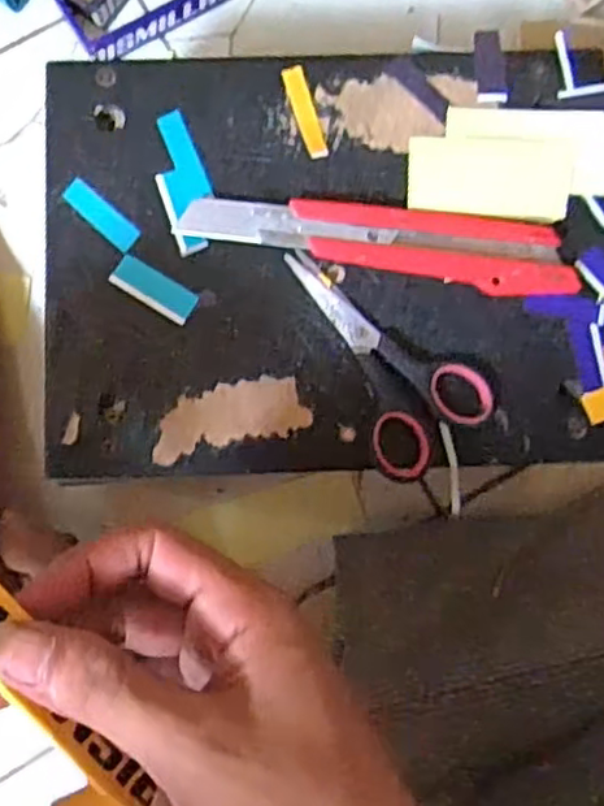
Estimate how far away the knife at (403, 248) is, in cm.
39.0
